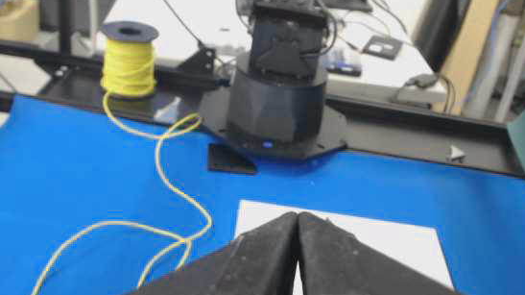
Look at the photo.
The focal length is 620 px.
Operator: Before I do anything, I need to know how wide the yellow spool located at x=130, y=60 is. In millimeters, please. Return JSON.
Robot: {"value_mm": 65}
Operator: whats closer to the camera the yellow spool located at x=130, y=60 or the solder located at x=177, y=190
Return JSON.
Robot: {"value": "solder"}
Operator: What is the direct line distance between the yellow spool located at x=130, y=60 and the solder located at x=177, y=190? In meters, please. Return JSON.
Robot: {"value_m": 0.253}
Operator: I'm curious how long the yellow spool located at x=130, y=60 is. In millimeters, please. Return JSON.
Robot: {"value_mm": 103}
